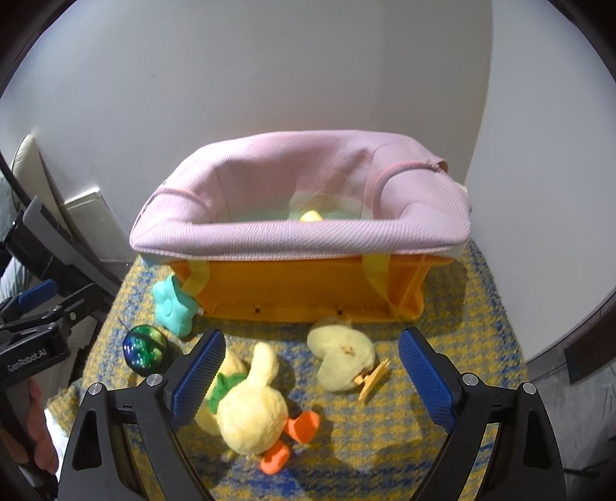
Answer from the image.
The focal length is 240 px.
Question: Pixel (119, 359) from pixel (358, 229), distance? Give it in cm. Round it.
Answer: Roughly 32 cm.

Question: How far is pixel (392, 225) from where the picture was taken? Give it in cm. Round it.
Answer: Roughly 15 cm.

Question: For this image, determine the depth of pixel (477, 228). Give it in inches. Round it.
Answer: Roughly 14 in.

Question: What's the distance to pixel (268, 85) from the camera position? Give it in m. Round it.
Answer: Roughly 0.29 m.

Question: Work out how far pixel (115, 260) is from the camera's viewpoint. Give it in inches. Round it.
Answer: Roughly 25 in.

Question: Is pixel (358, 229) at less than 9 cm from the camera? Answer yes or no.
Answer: No.

